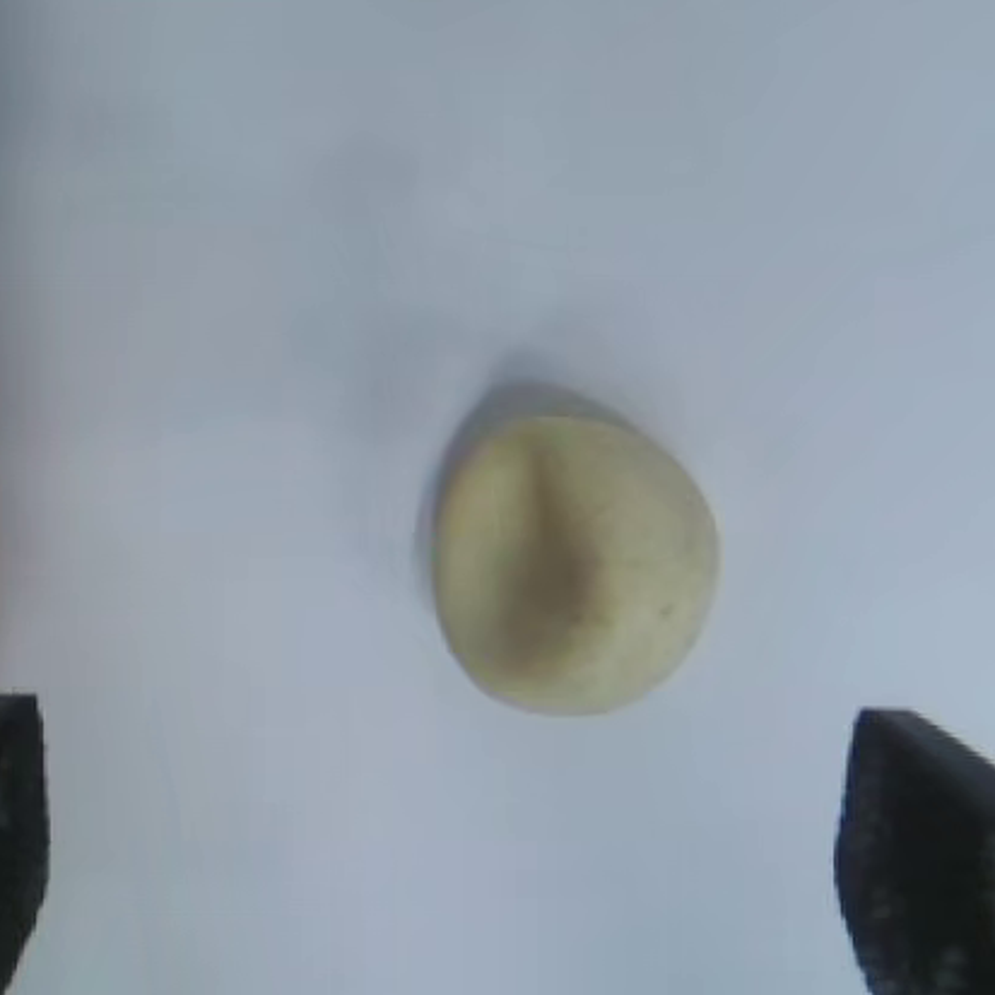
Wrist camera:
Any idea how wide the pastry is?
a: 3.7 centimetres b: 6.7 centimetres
b
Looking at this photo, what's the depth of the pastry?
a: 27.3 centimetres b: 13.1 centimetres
a
